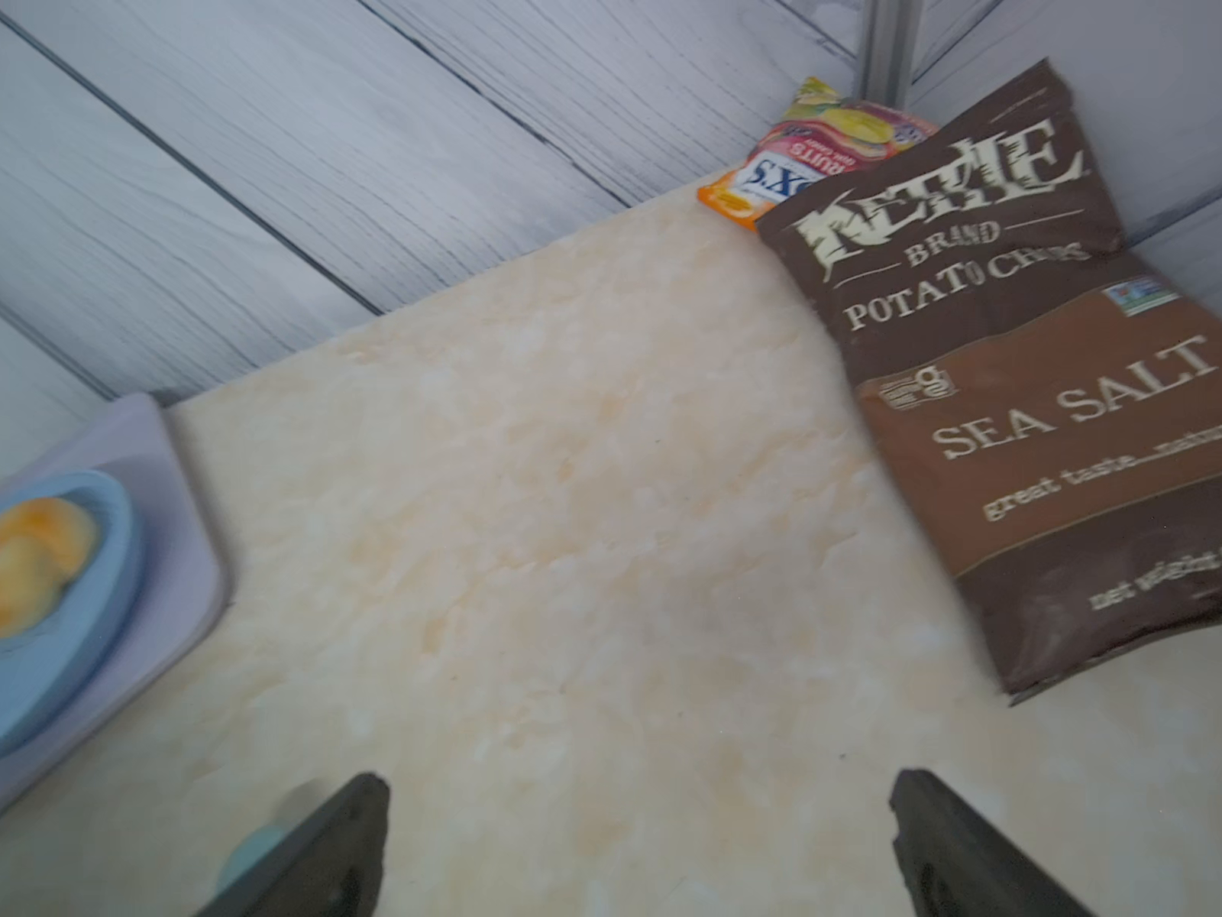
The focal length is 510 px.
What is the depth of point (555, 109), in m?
0.363
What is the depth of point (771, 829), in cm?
19.6
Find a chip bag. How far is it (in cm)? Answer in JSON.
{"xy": [1086, 413], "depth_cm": 21.2}
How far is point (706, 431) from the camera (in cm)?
28.3
